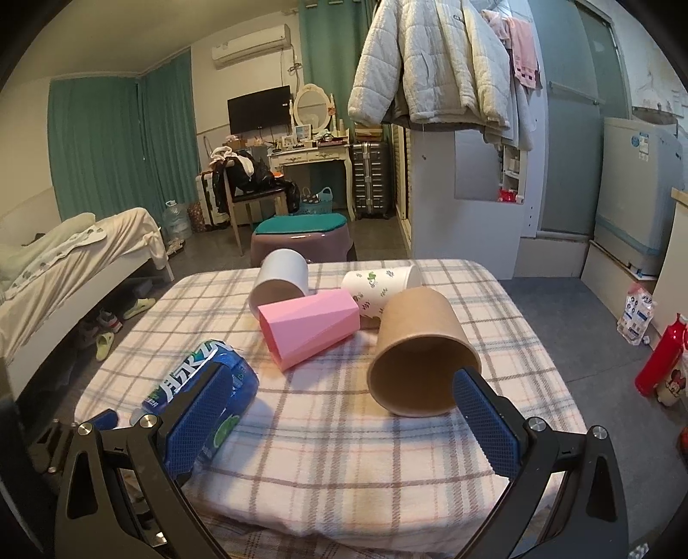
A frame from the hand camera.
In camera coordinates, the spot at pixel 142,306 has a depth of 132.1 centimetres.
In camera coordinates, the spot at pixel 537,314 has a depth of 103.8 centimetres.
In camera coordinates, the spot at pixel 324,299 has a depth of 26.9 centimetres.
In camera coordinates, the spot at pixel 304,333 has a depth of 24.5 centimetres.
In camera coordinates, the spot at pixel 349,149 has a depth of 207.4 centimetres.
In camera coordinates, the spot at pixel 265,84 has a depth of 210.0 centimetres.
